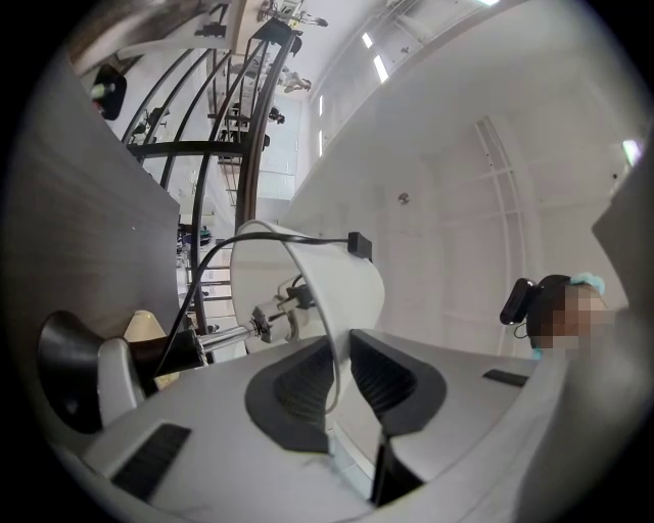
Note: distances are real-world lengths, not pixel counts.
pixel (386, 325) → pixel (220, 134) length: 537 cm
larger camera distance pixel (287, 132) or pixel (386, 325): pixel (287, 132)
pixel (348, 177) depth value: 313 cm
